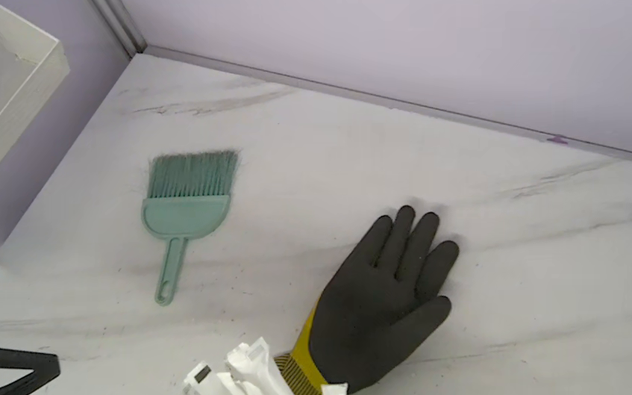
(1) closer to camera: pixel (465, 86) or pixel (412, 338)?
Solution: pixel (412, 338)
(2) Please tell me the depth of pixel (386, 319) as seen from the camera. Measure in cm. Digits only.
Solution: 49.0
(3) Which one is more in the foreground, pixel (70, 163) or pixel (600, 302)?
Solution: pixel (600, 302)
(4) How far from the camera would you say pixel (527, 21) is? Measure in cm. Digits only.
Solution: 48.8
